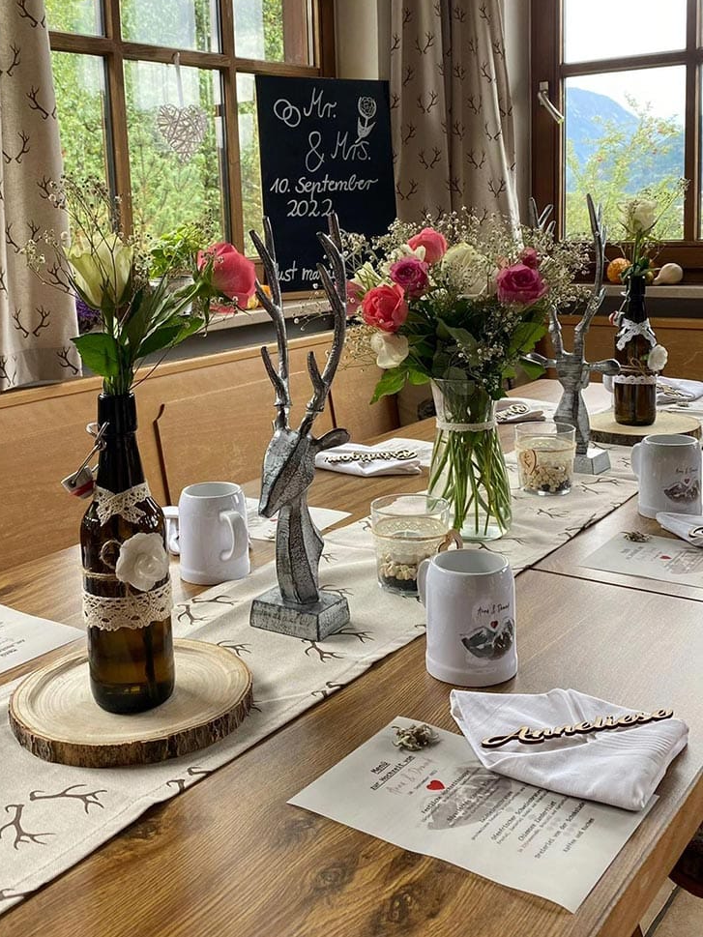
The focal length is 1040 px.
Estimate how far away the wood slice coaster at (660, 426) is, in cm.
216.0
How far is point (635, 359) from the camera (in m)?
2.191
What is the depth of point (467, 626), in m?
1.052
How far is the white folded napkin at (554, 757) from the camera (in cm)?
90.1
